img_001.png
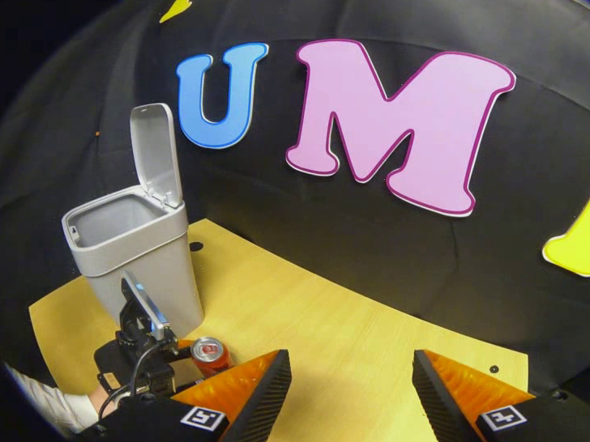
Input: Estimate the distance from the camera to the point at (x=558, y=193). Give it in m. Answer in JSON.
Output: {"estimate_m": 0.225}
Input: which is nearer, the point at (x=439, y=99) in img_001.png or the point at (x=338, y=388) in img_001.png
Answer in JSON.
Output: {"estimate": "point at (x=439, y=99) in img_001.png"}
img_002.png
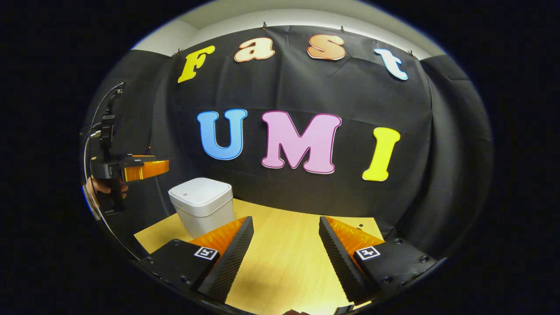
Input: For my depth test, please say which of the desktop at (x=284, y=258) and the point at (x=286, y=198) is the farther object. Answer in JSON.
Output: {"estimate": "point at (x=286, y=198)"}
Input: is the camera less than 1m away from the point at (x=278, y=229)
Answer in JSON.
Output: {"estimate": true}
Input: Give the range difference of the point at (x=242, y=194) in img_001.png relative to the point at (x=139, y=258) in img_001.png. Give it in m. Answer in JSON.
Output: {"estimate_m": 0.334}
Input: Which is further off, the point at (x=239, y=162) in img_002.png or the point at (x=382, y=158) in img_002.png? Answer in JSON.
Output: {"estimate": "point at (x=239, y=162) in img_002.png"}
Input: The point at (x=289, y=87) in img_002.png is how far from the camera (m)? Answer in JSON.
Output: {"estimate_m": 0.542}
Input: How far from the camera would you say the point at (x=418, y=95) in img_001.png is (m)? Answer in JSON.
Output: {"estimate_m": 0.304}
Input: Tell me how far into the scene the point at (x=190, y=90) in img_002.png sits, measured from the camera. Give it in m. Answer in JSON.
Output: {"estimate_m": 0.653}
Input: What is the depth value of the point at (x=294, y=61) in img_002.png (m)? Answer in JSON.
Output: {"estimate_m": 0.491}
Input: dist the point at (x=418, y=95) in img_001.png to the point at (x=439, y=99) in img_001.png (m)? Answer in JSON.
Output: {"estimate_m": 0.031}
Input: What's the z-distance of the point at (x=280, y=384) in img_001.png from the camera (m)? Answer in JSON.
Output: {"estimate_m": 0.110}
